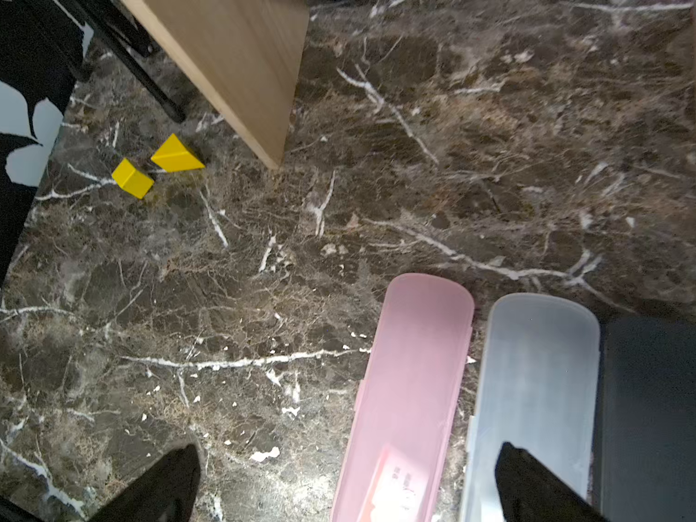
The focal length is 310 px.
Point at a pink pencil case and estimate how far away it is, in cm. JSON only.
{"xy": [407, 394], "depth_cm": 24.9}
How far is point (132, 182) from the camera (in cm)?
38.7
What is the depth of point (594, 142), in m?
0.27
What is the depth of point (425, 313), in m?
0.26
